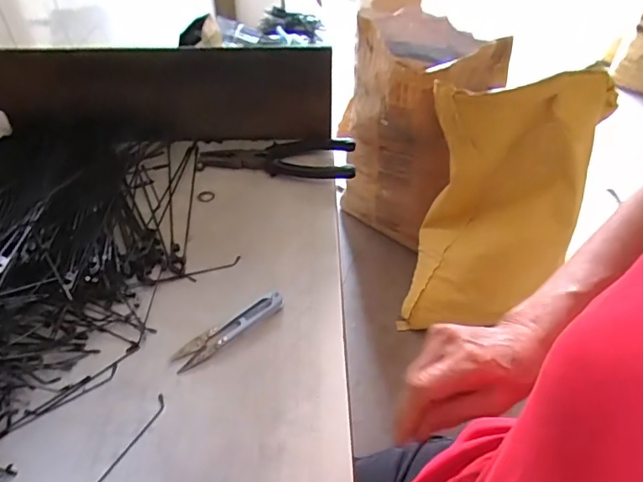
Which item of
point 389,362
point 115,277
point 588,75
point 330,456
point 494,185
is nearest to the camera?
point 330,456

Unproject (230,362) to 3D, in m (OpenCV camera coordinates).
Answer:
(-0.070, 0.094, 0.367)

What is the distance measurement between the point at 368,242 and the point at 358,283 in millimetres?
157

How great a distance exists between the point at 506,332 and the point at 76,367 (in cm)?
33.4

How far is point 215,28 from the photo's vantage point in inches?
39.74

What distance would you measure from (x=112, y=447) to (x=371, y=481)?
245 mm

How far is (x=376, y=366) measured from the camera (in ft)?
3.891

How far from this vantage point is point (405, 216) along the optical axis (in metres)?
1.411

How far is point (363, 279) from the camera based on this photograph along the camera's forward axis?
138.1 centimetres

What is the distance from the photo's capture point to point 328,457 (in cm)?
32.1

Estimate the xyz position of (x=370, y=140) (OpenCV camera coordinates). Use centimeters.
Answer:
(12.5, -25.5, 120.5)

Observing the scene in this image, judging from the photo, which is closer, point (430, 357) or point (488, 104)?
point (430, 357)

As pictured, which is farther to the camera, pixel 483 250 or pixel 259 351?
pixel 483 250

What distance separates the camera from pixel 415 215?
140.6 centimetres

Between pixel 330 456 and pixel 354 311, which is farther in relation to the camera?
pixel 354 311

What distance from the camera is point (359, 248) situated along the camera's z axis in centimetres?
144.1

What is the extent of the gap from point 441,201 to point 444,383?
0.896m

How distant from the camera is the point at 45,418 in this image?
0.339 metres

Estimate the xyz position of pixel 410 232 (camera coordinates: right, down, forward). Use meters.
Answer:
(0.273, -0.027, 1.446)

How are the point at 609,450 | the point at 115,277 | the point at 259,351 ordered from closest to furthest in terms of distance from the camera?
the point at 609,450
the point at 259,351
the point at 115,277

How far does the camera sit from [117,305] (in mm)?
408

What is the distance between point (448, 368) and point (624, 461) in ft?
0.499

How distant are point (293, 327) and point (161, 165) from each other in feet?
0.834
